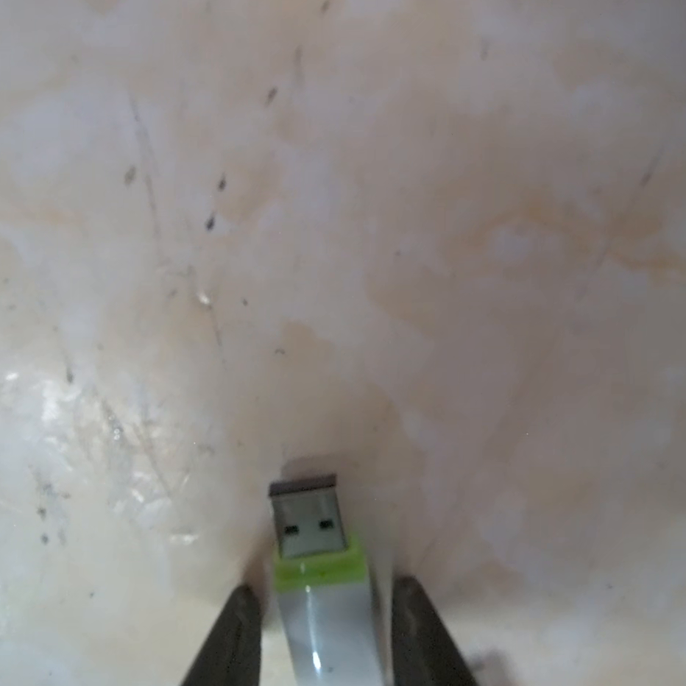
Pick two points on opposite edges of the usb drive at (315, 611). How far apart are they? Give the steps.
Real size ≈ 1.6 cm
Endpoints: (282, 616), (371, 604)
Size in the image = √((371 - 282)² + (616 - 604)²) = 90 px
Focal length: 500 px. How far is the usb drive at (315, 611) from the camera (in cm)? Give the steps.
Distance = focal length · real size / size in the image = 500 · 1.6 / 90 = 8.9 cm
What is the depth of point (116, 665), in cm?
10.1
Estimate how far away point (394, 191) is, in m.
0.07
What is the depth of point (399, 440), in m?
0.09
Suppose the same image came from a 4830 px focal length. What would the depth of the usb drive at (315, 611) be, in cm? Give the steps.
Distance = focal length · real size / size in the image = 4830 · 1.6 / 90 = 85.9 cm
